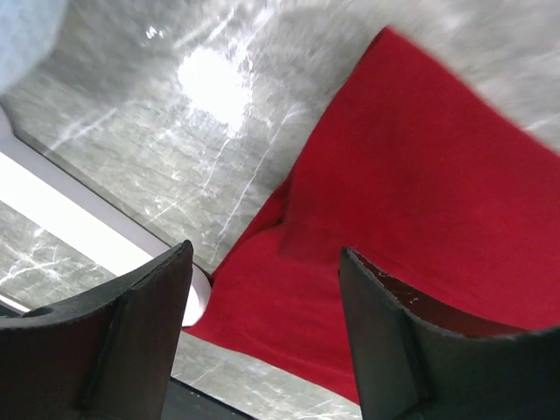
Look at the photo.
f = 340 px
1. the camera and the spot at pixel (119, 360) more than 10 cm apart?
Nope
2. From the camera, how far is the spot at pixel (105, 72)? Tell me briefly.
Around 18.0 cm.
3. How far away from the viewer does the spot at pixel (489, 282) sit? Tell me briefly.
I'd say 22.0 cm.
